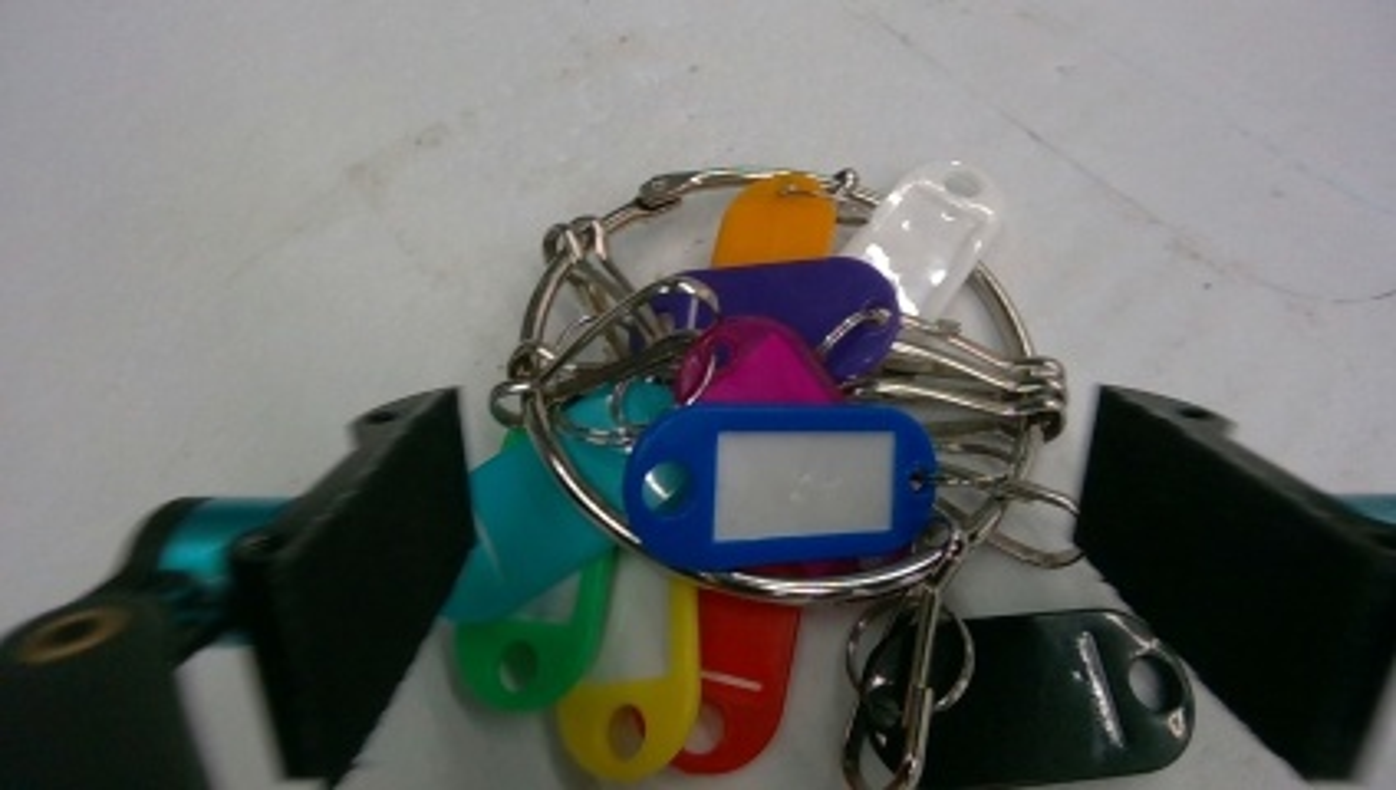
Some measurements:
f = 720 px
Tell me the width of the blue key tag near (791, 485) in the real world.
Approximately 21 mm.
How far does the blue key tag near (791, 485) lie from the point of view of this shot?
Approximately 97 mm.
